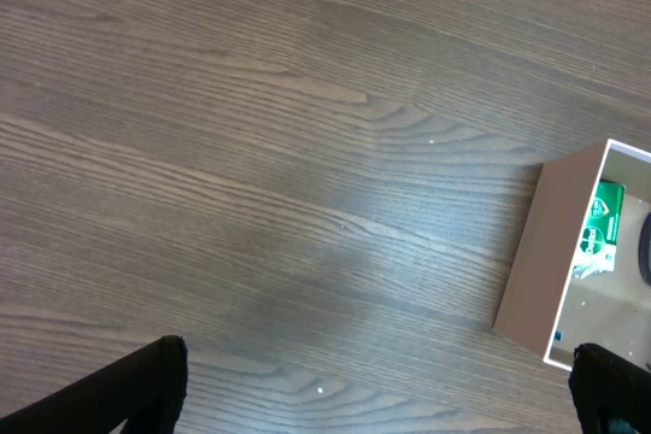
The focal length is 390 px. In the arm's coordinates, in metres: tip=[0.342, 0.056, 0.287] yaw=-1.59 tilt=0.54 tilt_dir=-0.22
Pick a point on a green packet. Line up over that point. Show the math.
Green packet: at (596, 248)
Spot straight below the gripper: (345, 271)
Gap right in the image ≈ 0.245 m
Gap up in the image ≈ 0.025 m
Image right, in the arm's axes = (cos(yaw), sin(yaw)) = (cos(-1.59), sin(-1.59)) = (-0.019, -1.000)
Image up, in the arm's axes = (-sin(yaw), cos(yaw)) = (1.000, -0.019)
Move = gap right · image right + gap up · image up = 0.245 · (-0.019, -1.000) + 0.025 · (1.000, -0.019) = (0.020, -0.245) m
Goal = tip + move = (0.342, 0.056) + (0.020, -0.245) = (0.362, -0.189) m
Distance to move = √(0.020² + (-0.245)²) = 0.246 m
Lined up to begin with (within 0.02 m)? 0.246 ≥ 0.02, so no
